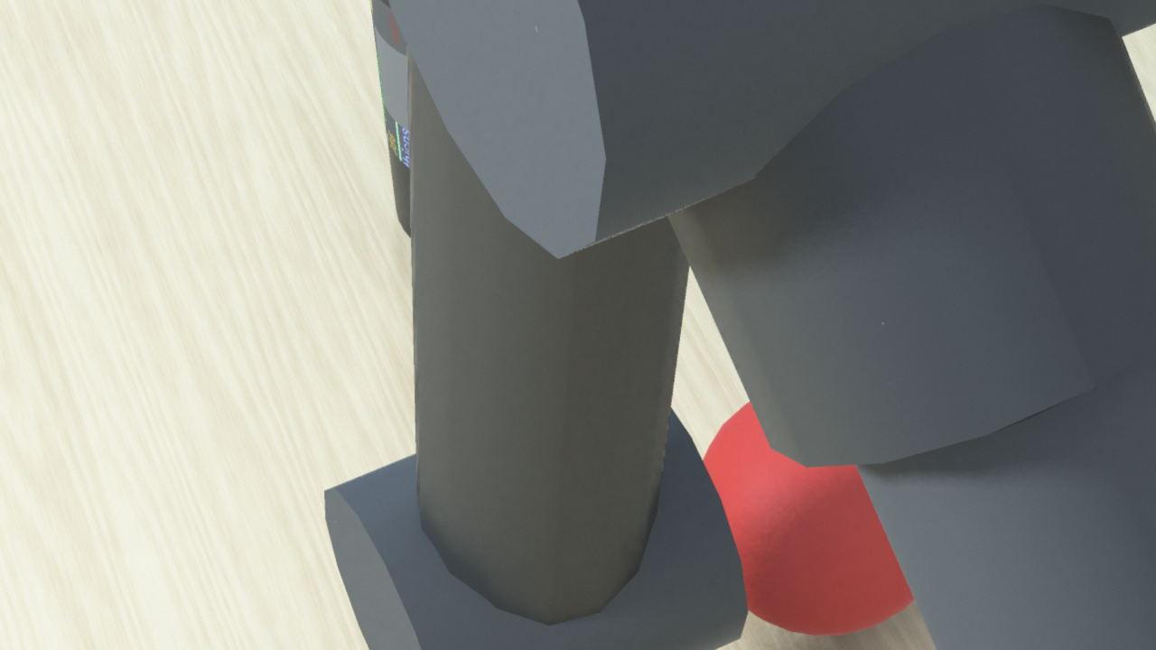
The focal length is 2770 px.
- Between the spot at (793, 557) and the spot at (438, 431), which is nearer the lens?
- The spot at (438, 431) is closer to the camera.
- Along the viewing direction, how far away is the spot at (42, 213) in centimetres? No need to be exact.
- 100 cm or so.
- Tell me the distance from the viewpoint to the spot at (1142, 292). I need it in centimetres. No need to be exact.
- The depth is 32 cm.
